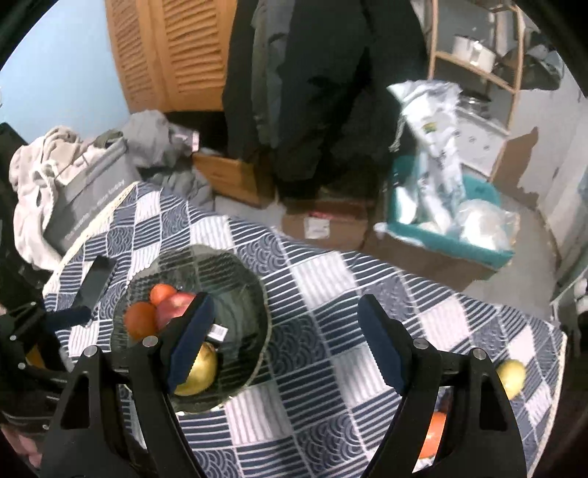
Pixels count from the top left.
> Between the surface at 414,107 and the surface at 266,120, which is further from where the shot was taken?
surface at 266,120
> Could you tell me how far apart the surface at 202,225 and the surface at 266,120 really are? (in cm) No need to be exact. Leave out the unit.
31
> Distance from camera: which is greater, the surface at 202,225 or the surface at 317,171?
surface at 317,171
> Depth of the surface at 419,348 from the viewer? (in cm) No need to be exact. Leave out the unit.
7
